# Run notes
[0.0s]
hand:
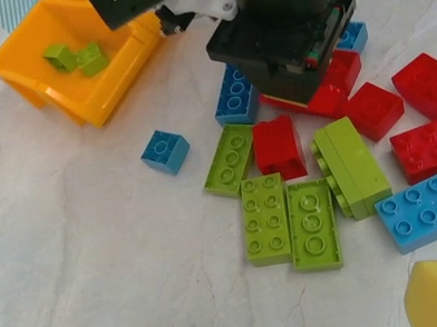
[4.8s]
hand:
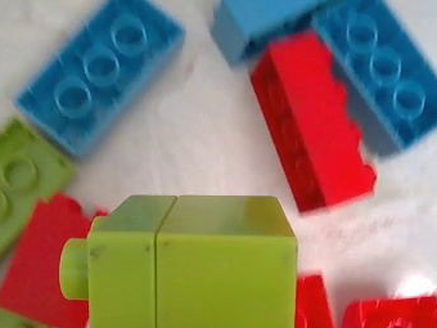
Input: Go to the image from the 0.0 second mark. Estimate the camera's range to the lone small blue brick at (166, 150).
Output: 0.395m
